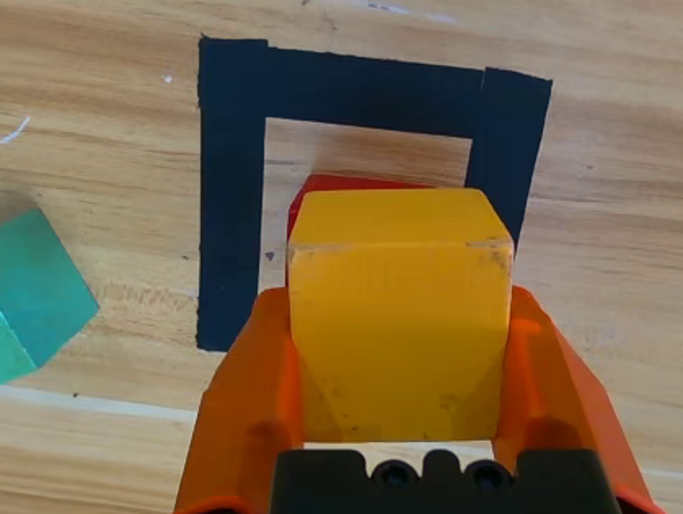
the spot at pixel <206, 305> farther than the spot at pixel <444, 36> by (cm):
3.8
the yellow cube at <400, 307> z distance from camera (cm):
11.9
front-most of the rectangle at <233, 196>, the spot at pixel <211, 426>:
spot at pixel <211, 426>
the spot at pixel <514, 84> distance from the spot at pixel <105, 144> (cm):
12.6
